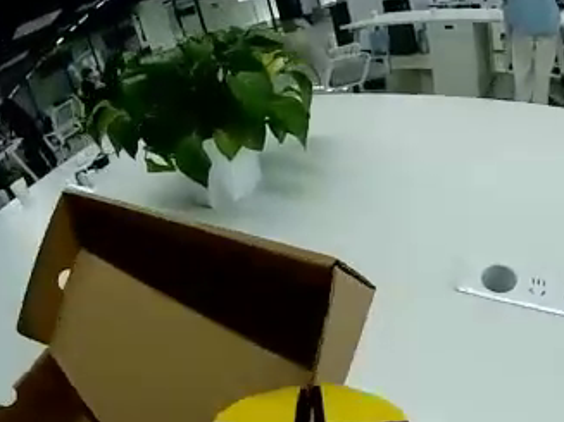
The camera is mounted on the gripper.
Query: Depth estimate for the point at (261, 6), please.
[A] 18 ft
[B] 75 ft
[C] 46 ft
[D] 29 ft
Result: A
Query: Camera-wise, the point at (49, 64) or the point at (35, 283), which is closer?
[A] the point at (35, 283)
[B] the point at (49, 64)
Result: A
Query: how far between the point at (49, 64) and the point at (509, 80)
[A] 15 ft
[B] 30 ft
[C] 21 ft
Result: C
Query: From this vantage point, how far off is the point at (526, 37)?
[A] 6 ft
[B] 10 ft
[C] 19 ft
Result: A
